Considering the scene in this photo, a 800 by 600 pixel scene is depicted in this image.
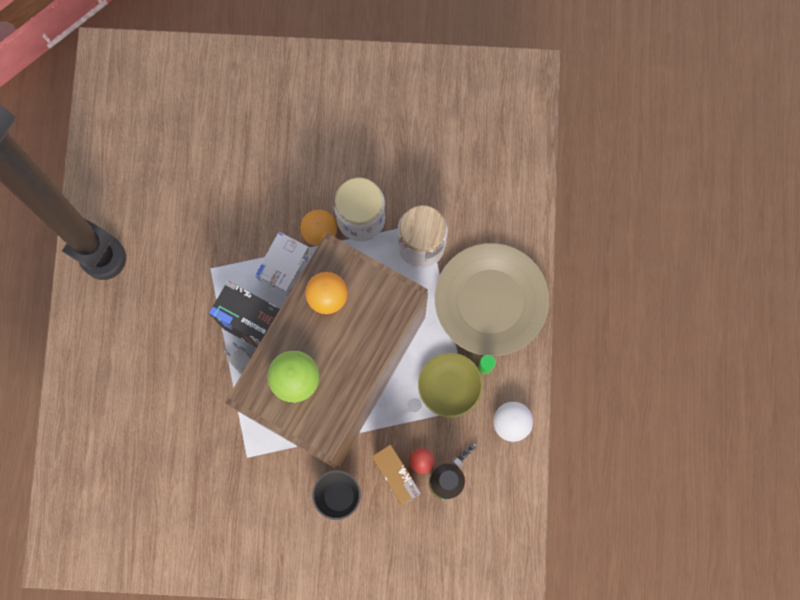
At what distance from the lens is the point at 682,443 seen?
2.81m

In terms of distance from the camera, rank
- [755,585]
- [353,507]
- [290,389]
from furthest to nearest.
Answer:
[755,585] → [353,507] → [290,389]

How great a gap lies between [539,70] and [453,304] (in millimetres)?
462

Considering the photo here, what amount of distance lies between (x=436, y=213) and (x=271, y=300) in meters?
0.34

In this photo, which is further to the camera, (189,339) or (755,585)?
(755,585)

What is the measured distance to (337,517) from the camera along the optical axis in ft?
6.42

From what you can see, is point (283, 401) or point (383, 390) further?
point (383, 390)

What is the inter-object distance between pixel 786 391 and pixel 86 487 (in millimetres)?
1651

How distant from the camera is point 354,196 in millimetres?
2001

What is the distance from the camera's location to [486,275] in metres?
2.10

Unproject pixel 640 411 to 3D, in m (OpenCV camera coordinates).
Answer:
(0.567, 0.263, 2.819)

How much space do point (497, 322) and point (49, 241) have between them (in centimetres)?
131.2

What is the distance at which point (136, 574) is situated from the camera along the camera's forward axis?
201.5 cm

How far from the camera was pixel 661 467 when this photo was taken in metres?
2.80

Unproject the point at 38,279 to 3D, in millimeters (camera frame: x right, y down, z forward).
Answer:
(-870, -49, 2878)

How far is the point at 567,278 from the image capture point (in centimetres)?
287.6

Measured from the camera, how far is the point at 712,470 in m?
2.79
